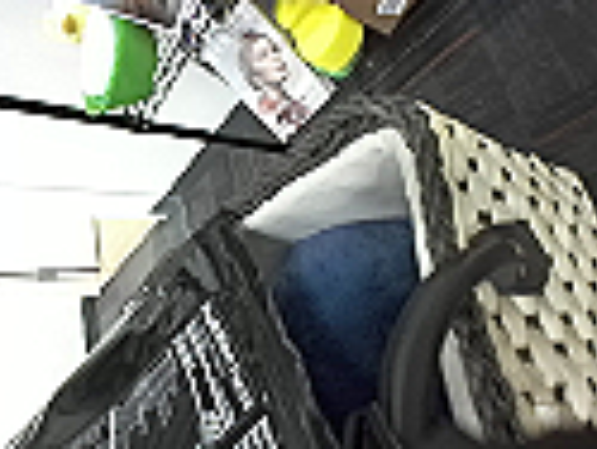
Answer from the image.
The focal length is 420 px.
the spot at (279, 59) camera distance (inches)	36.0
the spot at (159, 231) camera distance (inches)	90.8
the spot at (551, 93) camera distance (inches)	29.9
the spot at (207, 169) camera distance (inches)	73.7
the spot at (565, 160) camera distance (inches)	29.2
the spot at (241, 112) camera distance (inches)	58.8
depth to the spot at (293, 74) (inches)	36.2
